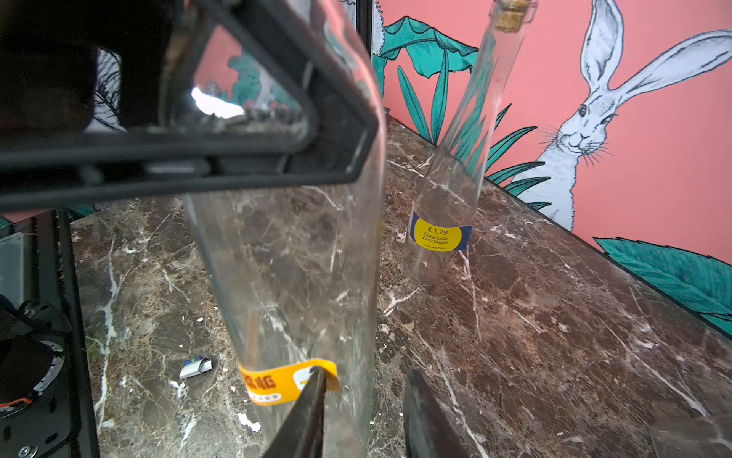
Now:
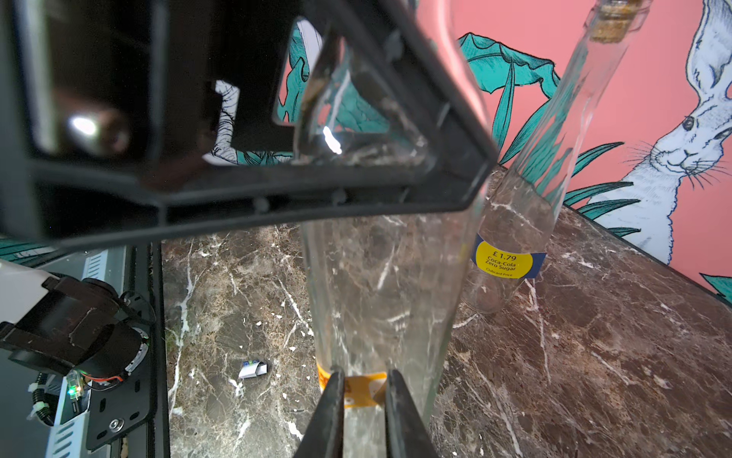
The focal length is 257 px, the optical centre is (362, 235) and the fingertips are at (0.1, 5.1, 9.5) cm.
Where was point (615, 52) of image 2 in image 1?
[514, 41]
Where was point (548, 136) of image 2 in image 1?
[472, 119]
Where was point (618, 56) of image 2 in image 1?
[516, 45]
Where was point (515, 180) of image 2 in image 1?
[448, 161]
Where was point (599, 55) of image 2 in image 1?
[503, 43]
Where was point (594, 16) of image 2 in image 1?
[496, 7]
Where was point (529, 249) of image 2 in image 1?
[461, 224]
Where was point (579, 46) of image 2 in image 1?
[486, 34]
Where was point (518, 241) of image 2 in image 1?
[455, 218]
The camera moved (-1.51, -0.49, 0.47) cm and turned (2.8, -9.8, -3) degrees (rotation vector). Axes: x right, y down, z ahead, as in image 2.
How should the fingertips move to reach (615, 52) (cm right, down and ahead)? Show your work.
In image 1: (514, 41)
Lens distortion: small
With the camera's turn undone = (514, 41) rotated by (-2.8, 9.8, 3) degrees = (585, 47)
Shift in x = 585 - 615 = -30 px
Pixels from centre = 585 - 362 = 223 px
Depth = (focal length * move right - pixels from centre * move ahead) / shift = (257 * (-1.51) - 223 * 0.47) / (-30) = (-388.07 - 104.81) / (-30) = -492.88 / (-30) = 16.4 cm
Right of the camera ~ 16.2 cm
Down from the camera ~ -11.0 cm
Offset = (right, down, depth) - fingertips = (16.2, -11.0, 16.4) - (0.1, 5.1, 9.5) = (16.1, -16.1, 6.9) cm
Would the fingertips close on that exact spot? no
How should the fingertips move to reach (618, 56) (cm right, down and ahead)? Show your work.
In image 1: (516, 45)
Lens distortion: small
With the camera's turn undone = (516, 45) rotated by (-2.8, 9.8, 3) degrees = (587, 51)
Shift in x = 587 - 618 = -31 px
Pixels from centre = 587 - 362 = 225 px
Depth = (focal length * move right - pixels from centre * move ahead) / shift = (257 * (-1.51) - 225 * 0.47) / (-31) = (-388.07 - 105.75) / (-31) = -493.82 / (-31) = 15.9 cm
Right of the camera ~ 15.9 cm
Down from the camera ~ -10.4 cm
Offset = (right, down, depth) - fingertips = (15.9, -10.4, 15.9) - (0.1, 5.1, 9.5) = (15.8, -15.5, 6.4) cm
Would the fingertips close on that exact spot? no
